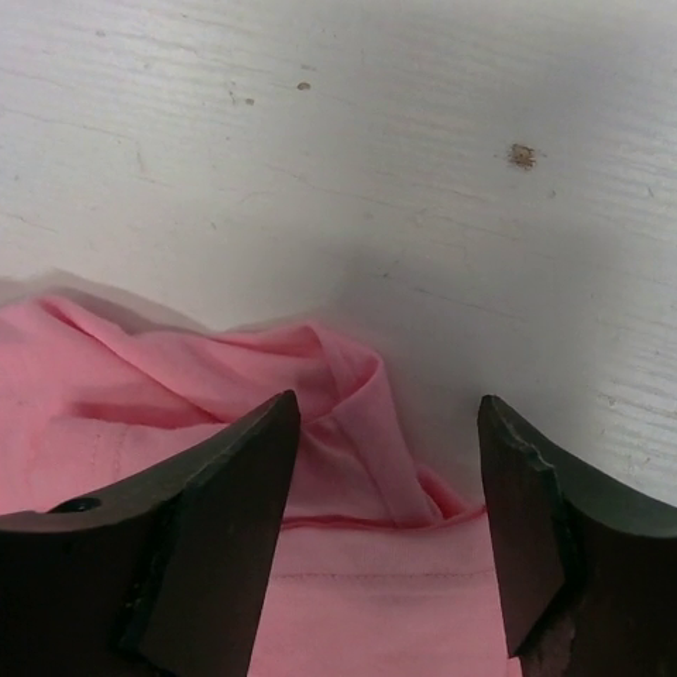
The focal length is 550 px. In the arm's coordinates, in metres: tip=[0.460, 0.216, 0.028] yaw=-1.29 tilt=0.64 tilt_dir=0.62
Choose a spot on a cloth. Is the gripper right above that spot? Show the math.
Cloth: pixel (74, 402)
Going straight down, the gripper lands at: (387, 408)
Offset right in the image ≈ -0.086 m
Offset up in the image ≈ -0.001 m
Image right, in the arm's axes = (cos(yaw), sin(yaw)) = (cos(-1.29), sin(-1.29)) = (0.277, -0.961)
Image up, in the arm's axes = (-sin(yaw), cos(yaw)) = (0.961, 0.277)
Move = offset right × image right + offset up × image up = -0.086 × (0.277, -0.961) + (-0.001) × (0.961, 0.277) = (-0.025, 0.082) m
Goal = tip + move = (0.460, 0.216) + (-0.025, 0.082) = (0.435, 0.298) m
Length of the move = √((-0.025)² + 0.082²) = 0.086 m
Lined up (within 0.02 m)? 0.086 ≥ 0.02, so no
